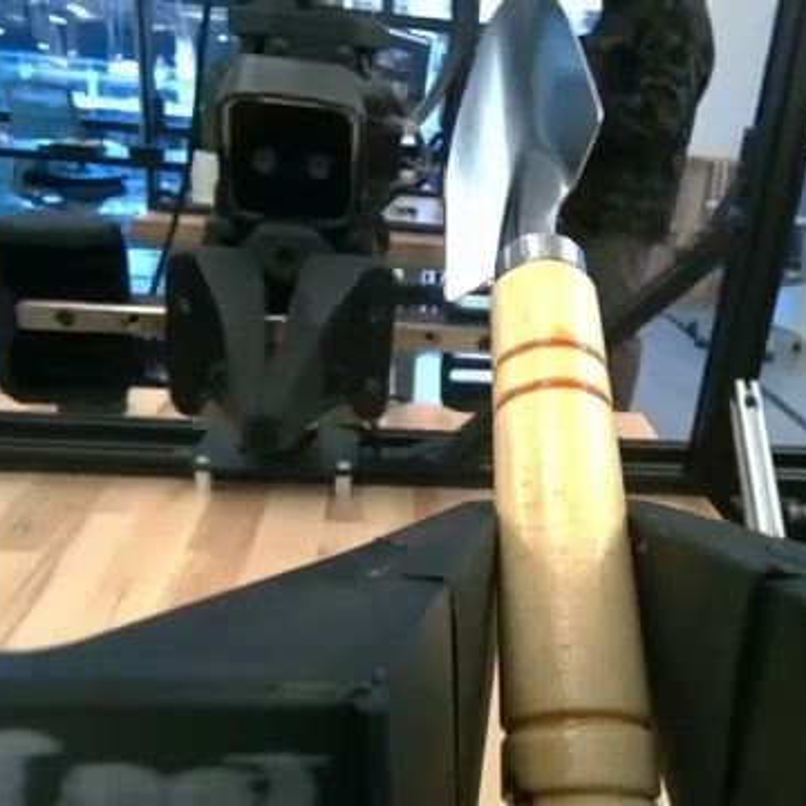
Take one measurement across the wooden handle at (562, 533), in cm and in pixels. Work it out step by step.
Physical size: about 1.7 cm
Edges: (499, 536), (626, 530)
Size in pixels = sqrt((626 - 499)^2 + (536 - 530)^2) = 127 px
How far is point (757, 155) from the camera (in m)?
0.527
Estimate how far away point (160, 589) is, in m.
0.440
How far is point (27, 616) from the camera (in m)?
0.406
